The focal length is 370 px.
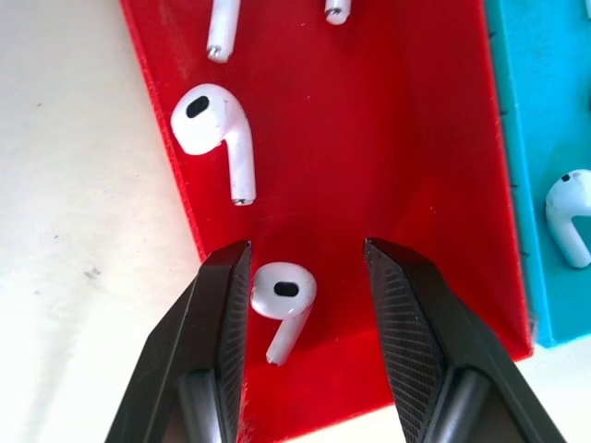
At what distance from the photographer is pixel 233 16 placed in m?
0.101

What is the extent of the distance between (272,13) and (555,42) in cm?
9.9

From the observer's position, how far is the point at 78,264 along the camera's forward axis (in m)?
0.118

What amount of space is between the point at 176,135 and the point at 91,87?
3.9 cm

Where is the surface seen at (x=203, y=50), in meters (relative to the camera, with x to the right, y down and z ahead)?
(-0.026, -0.050, 0.107)

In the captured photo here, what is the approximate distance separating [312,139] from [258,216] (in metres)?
0.031

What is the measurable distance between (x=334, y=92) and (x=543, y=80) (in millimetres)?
76

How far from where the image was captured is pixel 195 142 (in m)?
0.094

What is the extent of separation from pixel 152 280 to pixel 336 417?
0.233 feet

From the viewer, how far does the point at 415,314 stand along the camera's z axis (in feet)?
0.216

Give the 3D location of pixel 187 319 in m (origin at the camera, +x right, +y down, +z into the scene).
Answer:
(-0.018, 0.018, 0.065)

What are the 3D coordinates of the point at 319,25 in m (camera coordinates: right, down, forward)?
(0.009, -0.061, 0.113)

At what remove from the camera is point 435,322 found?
0.061 metres

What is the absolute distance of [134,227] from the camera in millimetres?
117

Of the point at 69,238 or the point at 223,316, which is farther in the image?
the point at 69,238

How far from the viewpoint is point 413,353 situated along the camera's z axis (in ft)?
0.221

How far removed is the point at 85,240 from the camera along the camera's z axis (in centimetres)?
11.7

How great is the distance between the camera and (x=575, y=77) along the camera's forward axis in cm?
12.8

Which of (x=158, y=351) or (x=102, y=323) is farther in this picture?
(x=102, y=323)

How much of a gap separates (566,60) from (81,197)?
0.171 m

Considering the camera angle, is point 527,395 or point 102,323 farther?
point 102,323
